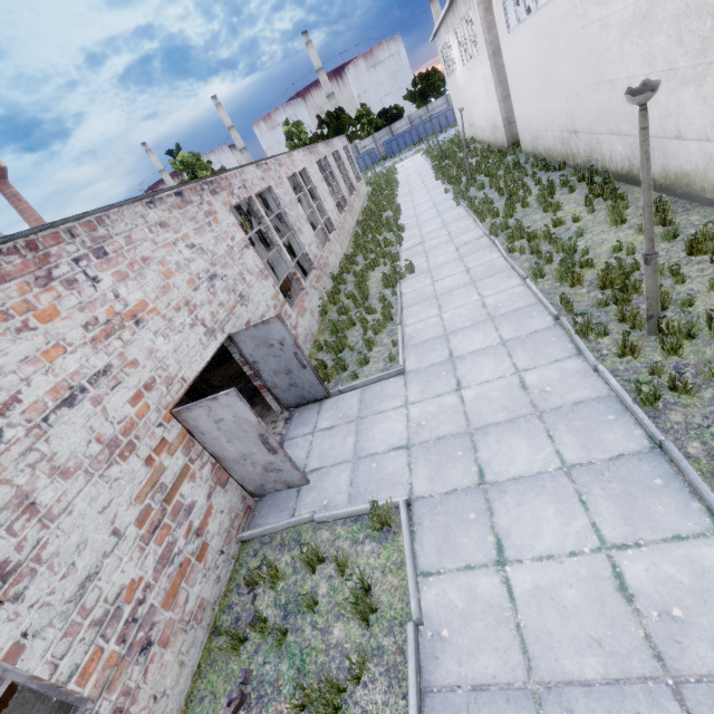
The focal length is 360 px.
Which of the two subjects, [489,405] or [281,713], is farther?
[489,405]

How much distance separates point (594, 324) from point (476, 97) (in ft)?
78.5

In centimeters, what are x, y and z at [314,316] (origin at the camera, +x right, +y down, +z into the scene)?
(-141, -133, 1169)

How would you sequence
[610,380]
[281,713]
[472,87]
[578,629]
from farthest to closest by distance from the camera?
[472,87] → [610,380] → [281,713] → [578,629]

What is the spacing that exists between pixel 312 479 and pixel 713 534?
5.00 metres

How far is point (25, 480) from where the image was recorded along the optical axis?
349 cm

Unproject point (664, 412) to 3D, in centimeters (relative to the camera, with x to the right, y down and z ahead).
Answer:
(379, 68, 440)

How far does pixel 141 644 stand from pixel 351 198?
26.3 m

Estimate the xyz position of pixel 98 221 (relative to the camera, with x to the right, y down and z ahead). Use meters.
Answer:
(-3.79, -1.99, 5.23)

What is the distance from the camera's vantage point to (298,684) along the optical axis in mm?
3617

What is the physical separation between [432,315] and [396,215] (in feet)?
35.7

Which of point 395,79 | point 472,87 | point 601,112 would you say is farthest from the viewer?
point 395,79

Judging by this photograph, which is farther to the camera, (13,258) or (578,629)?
(13,258)

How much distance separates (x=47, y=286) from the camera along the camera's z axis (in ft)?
14.0

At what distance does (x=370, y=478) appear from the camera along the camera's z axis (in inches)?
222

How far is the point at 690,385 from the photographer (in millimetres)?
4531

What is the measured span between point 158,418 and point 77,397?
1.09 metres

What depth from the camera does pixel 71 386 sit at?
416 cm

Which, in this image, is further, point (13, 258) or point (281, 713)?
point (13, 258)

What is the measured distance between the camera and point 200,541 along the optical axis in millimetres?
5062

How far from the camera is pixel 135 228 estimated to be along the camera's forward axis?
5.84 m

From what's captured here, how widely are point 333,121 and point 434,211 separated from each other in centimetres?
5201

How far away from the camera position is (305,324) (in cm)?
1083
